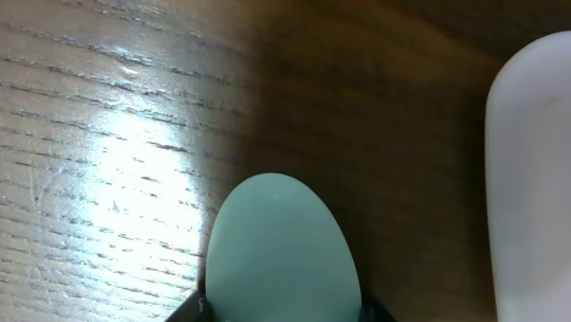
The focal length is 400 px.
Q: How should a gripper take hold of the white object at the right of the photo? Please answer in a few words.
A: Gently, by its edge
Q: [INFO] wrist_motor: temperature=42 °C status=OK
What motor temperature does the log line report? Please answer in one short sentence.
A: The log line reports a motor temperature of 42 °C.
Q: Give me the depth of the surface at [145, 315]. [centimetres]
A: 9.6 centimeters
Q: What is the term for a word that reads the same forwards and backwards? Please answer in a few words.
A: A palindrome
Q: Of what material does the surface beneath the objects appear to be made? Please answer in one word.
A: Wood
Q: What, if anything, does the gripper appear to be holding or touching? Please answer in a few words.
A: A smooth, rounded mint-green object
